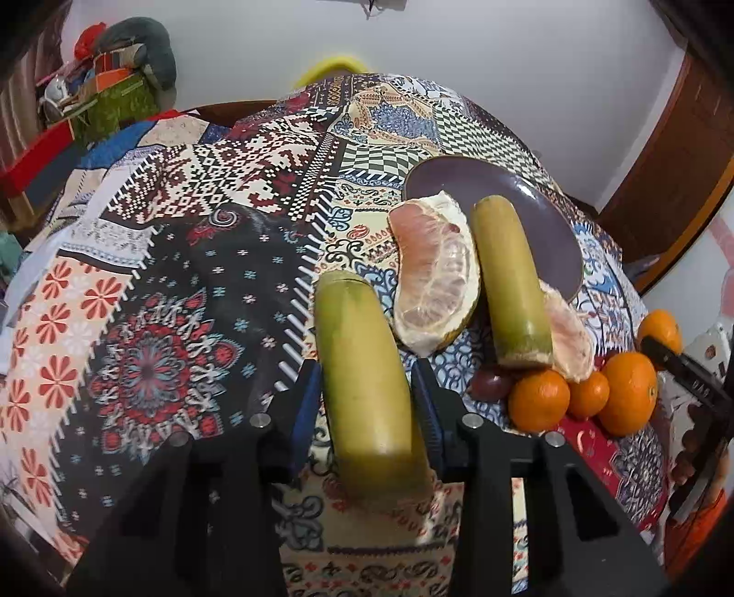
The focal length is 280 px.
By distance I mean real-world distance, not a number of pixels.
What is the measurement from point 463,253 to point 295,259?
103mm

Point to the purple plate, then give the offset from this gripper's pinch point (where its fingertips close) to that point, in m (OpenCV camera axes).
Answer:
(464,176), offset (0.103, -0.163, 0.141)

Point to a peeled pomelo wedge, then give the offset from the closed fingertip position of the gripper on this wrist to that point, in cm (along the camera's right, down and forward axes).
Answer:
(436, 271), offset (4.1, -4.9, 3.2)

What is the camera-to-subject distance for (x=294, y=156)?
229mm

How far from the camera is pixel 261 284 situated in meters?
0.146

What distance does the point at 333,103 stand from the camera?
435mm

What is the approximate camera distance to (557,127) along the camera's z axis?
1.222m

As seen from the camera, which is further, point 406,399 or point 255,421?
point 406,399

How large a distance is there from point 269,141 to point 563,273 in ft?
1.024

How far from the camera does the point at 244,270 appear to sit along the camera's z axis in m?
0.148

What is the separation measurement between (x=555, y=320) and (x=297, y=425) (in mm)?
158

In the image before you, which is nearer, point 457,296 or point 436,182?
point 457,296

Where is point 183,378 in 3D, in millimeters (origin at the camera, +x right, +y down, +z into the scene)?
(-88, 39, 110)

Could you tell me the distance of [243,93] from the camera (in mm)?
1055

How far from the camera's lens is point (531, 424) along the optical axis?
0.401ft

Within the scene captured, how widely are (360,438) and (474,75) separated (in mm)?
1608

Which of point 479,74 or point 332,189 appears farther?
point 479,74

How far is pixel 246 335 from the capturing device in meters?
0.124

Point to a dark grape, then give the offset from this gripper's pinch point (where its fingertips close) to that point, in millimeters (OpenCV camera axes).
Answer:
(488,383), offset (67, 14, 11)

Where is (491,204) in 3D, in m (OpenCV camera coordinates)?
(0.080, -0.060, 0.165)
